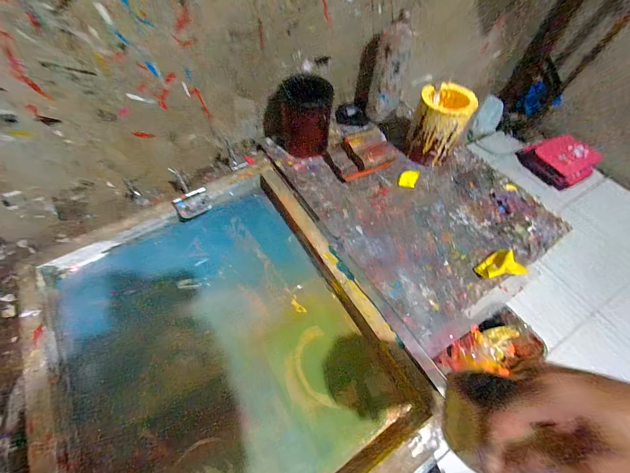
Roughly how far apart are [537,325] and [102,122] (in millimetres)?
1628

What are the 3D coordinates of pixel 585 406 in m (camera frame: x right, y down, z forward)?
(0.174, 0.109, 0.182)

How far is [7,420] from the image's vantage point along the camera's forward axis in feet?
1.23

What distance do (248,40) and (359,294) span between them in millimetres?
489

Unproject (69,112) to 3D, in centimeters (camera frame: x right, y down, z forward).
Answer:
(-39.8, -20.1, 45.9)

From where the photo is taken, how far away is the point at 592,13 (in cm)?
103.6

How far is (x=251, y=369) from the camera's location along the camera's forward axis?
424mm

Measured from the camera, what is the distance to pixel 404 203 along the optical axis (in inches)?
23.34

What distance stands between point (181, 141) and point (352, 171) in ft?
1.20

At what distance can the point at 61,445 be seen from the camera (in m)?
0.34

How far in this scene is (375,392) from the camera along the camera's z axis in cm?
40.4

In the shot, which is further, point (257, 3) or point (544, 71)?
point (544, 71)

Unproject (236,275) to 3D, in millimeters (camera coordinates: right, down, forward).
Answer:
(-139, 68, 497)

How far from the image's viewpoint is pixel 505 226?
1.851 feet

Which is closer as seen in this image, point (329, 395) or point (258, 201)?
point (329, 395)

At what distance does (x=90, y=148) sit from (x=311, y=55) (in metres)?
0.47

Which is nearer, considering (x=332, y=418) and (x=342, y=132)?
(x=332, y=418)

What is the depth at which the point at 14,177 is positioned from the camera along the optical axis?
1.615 feet

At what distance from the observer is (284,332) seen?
0.45 meters

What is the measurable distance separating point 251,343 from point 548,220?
609 millimetres

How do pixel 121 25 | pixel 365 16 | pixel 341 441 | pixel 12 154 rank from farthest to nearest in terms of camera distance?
1. pixel 365 16
2. pixel 12 154
3. pixel 121 25
4. pixel 341 441

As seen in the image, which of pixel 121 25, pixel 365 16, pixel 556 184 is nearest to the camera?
pixel 121 25

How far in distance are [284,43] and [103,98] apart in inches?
13.20
